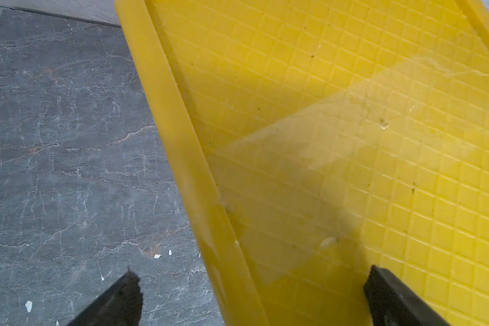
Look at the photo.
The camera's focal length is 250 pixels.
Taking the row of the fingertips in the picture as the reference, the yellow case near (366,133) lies above it.
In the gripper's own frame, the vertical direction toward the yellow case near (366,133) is up.
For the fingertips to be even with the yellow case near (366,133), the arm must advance 1.6 inches.
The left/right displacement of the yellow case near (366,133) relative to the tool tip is 1.9 inches right.
